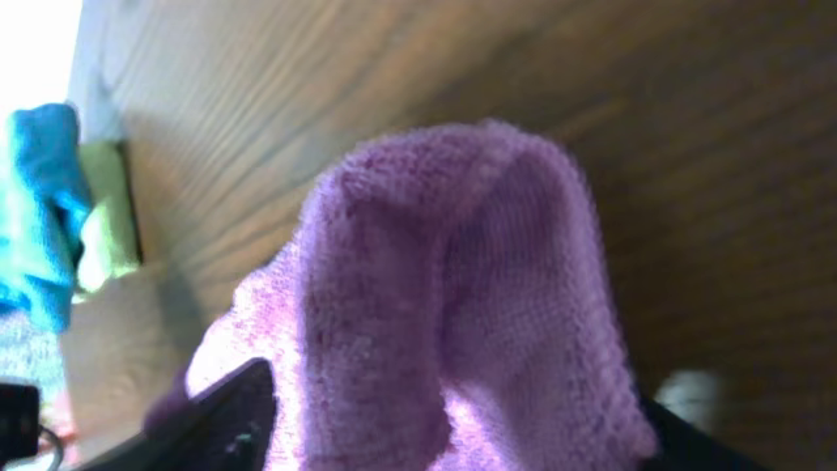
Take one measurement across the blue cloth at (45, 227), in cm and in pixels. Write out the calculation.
Real size ≈ 18.0 cm
Edges: (45, 105), (45, 329)
Size in the image = 329 − 105 = 224 px
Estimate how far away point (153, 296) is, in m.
0.32
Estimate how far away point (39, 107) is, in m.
0.34
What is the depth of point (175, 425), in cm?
6.4
